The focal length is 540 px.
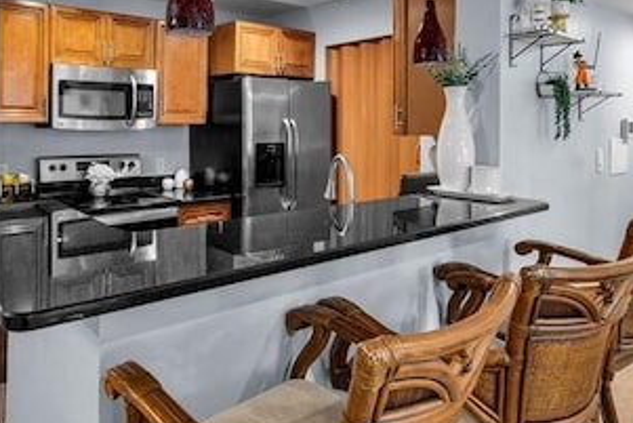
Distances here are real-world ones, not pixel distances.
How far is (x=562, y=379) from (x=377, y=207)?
2.67 feet

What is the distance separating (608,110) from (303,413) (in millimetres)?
2834

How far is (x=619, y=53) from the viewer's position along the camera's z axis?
3.56 metres

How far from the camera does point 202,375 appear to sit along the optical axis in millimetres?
1413

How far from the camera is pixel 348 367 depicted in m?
1.76

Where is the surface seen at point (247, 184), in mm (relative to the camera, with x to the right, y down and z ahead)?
(-536, -211, 4005)

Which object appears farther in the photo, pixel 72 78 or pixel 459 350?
pixel 72 78

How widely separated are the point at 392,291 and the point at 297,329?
20.6 inches

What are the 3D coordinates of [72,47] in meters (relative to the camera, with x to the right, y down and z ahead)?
(-1.63, -1.08, 3.27)

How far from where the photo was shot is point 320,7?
461 cm

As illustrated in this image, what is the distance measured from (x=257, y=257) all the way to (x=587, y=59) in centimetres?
263

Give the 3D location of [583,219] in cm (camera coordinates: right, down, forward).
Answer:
(134, 0, 329)

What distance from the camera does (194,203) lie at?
371 centimetres

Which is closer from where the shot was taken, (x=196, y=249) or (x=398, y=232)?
(x=196, y=249)

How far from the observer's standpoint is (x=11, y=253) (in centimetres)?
123

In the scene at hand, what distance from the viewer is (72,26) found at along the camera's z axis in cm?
324

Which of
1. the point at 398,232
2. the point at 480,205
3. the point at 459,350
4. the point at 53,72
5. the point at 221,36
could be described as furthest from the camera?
the point at 221,36

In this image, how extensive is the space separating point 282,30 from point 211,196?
5.01ft

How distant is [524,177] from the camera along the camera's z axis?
108 inches

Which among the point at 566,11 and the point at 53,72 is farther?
the point at 53,72

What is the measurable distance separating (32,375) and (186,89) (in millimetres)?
2840

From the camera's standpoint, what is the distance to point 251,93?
3941 mm

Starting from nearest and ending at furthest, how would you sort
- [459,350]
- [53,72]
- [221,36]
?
[459,350] → [53,72] → [221,36]
